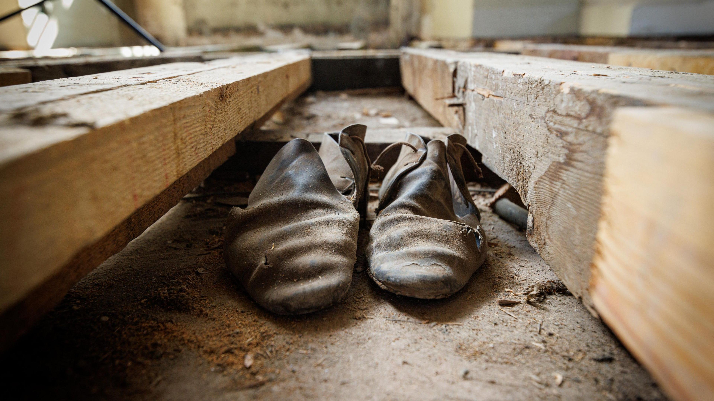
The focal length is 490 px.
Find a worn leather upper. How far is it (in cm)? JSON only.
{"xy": [426, 223], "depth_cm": 42.3}
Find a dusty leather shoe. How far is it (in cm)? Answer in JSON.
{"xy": [301, 225], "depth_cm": 40.1}
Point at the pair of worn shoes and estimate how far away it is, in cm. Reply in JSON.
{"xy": [327, 222], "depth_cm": 40.7}
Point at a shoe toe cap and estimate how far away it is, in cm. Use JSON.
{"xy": [424, 255], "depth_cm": 38.8}
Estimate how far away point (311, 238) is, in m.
0.388
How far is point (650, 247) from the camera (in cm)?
24.0
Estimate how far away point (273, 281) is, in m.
0.367
